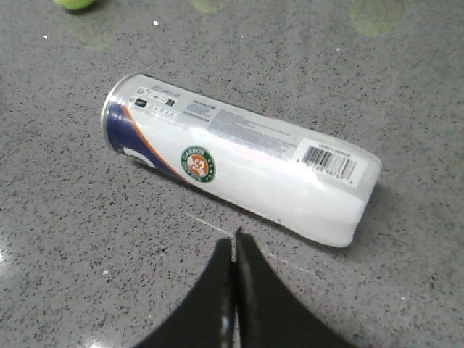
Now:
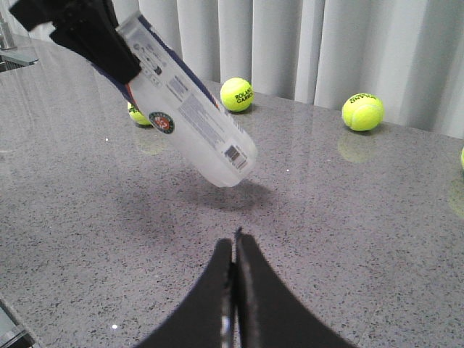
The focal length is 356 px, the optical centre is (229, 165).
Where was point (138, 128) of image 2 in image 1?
[68, 16]
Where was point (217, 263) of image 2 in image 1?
on the gripper
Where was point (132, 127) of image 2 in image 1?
[60, 16]
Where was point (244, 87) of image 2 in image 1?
out of view
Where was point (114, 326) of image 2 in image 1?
out of view
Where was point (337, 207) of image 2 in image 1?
[350, 135]
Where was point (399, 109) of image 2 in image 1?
out of view
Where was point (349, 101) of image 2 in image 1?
out of view
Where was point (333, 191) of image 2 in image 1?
[345, 107]
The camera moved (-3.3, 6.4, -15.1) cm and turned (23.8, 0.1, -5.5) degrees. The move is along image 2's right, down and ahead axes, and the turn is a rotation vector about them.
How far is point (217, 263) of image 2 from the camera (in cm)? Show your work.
In image 1: it moves with the camera, so can't triangulate
Depth: about 9.4 cm
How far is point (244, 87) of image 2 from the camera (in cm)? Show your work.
In image 1: out of view, so can't triangulate
Depth: about 70.9 cm
